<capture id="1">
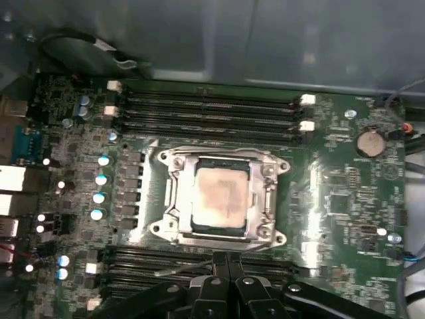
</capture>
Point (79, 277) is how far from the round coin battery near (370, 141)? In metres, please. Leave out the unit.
0.245

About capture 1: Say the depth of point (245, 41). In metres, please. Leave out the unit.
0.157

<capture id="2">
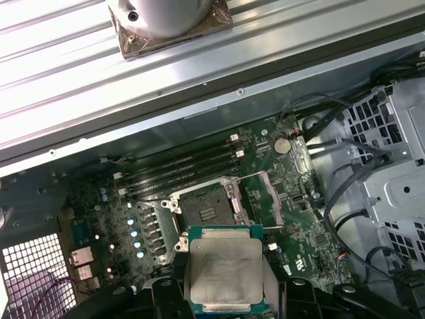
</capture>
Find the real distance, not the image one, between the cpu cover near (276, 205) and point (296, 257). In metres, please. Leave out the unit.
0.068

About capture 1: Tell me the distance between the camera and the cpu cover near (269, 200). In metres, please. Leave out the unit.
0.197

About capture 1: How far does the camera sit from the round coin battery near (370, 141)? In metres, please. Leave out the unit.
0.201

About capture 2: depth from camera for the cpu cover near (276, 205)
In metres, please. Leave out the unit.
0.322

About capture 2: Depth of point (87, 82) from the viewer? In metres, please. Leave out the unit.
0.367

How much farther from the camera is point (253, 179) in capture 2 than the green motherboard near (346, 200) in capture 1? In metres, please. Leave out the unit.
0.124

